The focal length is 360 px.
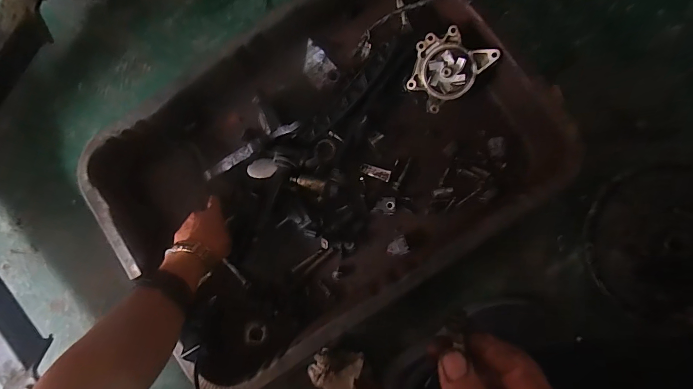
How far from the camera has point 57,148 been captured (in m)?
0.633

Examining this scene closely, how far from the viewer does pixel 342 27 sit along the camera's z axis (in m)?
0.598

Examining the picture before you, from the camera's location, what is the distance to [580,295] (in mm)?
557

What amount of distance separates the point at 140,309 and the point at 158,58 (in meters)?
0.474

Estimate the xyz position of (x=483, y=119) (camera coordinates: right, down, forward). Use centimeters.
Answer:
(21.5, -11.7, 56.3)

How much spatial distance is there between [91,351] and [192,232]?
21.0cm

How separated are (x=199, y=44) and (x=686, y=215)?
0.798 meters

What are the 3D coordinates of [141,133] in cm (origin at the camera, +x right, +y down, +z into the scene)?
(-31.6, -9.4, 55.6)

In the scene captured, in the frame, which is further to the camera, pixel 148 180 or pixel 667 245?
pixel 148 180

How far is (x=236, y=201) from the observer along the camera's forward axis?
2.000 feet

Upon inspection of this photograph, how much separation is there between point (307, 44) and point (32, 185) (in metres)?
0.540

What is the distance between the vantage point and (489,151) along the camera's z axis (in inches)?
22.39

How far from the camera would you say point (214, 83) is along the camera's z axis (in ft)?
1.854

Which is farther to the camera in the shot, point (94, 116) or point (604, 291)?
point (94, 116)

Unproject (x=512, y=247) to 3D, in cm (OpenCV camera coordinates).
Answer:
(25.0, 8.0, 54.5)

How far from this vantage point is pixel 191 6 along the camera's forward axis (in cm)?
63.2

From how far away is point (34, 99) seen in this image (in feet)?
2.045

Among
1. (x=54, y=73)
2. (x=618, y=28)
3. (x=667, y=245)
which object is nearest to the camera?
(x=667, y=245)

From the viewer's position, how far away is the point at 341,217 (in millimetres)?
588

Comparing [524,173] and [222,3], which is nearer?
[524,173]

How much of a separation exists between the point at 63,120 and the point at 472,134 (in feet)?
2.298

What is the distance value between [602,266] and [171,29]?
801 millimetres

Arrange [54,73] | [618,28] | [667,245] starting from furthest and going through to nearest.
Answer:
[54,73] → [618,28] → [667,245]
